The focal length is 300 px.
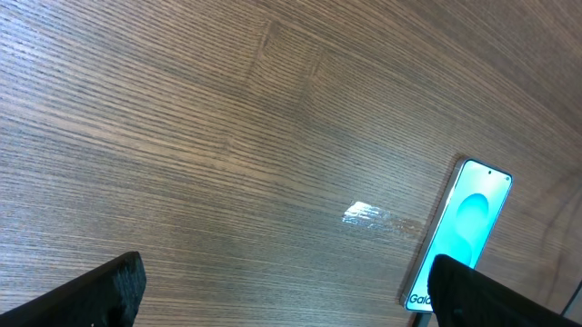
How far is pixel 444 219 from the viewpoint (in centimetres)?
25.9

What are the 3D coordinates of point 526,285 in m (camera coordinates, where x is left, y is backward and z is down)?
(-0.273, -0.338, 0.141)

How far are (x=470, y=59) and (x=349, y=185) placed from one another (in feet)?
0.47

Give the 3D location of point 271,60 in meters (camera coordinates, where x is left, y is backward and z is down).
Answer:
(0.012, -0.177, -0.063)

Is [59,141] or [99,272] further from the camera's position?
[59,141]

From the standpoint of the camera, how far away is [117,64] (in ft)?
0.49

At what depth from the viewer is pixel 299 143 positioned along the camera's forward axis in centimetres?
19.6

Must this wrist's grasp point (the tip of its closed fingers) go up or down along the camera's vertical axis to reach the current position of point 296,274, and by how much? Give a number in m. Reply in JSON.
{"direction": "down", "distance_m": 0.048}

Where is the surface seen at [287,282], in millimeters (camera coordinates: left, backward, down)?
(3, -217, 87)

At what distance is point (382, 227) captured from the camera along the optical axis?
239mm

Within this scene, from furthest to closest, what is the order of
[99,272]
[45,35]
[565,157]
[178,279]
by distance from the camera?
[565,157] > [178,279] > [45,35] > [99,272]

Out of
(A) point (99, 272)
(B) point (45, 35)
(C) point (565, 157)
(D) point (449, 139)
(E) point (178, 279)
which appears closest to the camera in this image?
(A) point (99, 272)

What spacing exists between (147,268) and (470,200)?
0.858ft

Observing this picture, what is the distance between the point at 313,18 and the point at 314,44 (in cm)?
1.5

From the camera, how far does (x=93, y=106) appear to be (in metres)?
0.15

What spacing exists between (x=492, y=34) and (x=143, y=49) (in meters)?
0.26

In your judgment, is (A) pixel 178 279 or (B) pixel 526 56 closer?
(A) pixel 178 279

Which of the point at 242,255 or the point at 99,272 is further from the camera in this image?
the point at 242,255

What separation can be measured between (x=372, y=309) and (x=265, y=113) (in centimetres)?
19.4

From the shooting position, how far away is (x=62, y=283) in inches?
6.42

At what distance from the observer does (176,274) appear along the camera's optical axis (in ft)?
0.61

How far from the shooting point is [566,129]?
29.9cm

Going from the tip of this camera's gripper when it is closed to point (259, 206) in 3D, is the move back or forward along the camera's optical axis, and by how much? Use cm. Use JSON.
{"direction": "forward", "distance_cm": 10.0}

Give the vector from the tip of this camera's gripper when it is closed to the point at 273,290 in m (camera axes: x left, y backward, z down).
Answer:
(0.013, -0.119, 0.058)

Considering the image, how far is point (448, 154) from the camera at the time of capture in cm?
24.7

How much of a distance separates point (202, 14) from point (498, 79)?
243 millimetres

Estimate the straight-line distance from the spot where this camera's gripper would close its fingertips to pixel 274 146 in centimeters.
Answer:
10.6
